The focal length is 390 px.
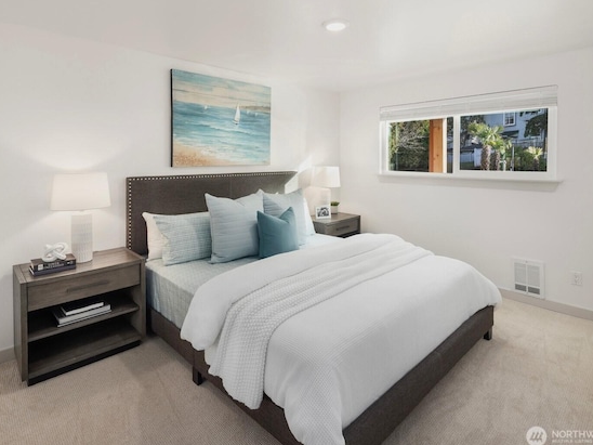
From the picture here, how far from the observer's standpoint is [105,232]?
9.71ft

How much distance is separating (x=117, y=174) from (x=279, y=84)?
2.01m

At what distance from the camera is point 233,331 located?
6.33 ft

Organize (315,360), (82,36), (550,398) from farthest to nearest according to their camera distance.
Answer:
(82,36) → (550,398) → (315,360)

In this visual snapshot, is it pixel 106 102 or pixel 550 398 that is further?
pixel 106 102

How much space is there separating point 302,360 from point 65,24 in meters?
2.52

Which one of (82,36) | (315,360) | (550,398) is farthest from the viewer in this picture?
(82,36)

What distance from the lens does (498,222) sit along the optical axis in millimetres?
3726

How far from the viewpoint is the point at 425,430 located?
6.44 feet

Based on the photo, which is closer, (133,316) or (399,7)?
(399,7)

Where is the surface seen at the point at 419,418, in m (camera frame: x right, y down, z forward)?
(0.64, 1.02, 2.05)

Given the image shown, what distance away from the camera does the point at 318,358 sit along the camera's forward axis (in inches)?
62.9

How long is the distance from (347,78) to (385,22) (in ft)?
5.10

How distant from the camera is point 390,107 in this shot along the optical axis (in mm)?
4377

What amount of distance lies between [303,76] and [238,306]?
2.72m

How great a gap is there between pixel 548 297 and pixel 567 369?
116 centimetres

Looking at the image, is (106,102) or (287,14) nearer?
(287,14)

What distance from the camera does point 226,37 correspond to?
274cm

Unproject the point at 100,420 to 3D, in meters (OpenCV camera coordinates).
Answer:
(-1.04, 1.04, 1.99)

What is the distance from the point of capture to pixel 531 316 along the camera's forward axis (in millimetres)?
3356

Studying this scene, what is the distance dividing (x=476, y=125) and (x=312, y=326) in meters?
3.07

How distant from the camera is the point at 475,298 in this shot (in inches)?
104

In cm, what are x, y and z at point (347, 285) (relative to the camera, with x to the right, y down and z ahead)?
(29, 36, 223)
